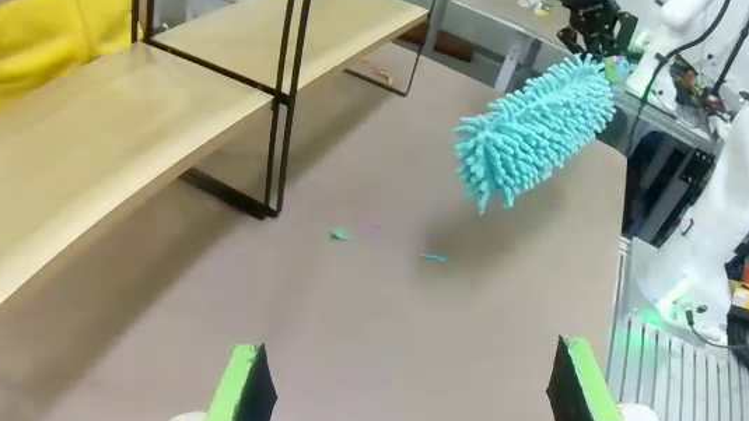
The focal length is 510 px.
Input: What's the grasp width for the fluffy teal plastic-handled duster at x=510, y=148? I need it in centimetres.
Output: To grasp the fluffy teal plastic-handled duster at x=510, y=148, the gripper must open about 10 cm.
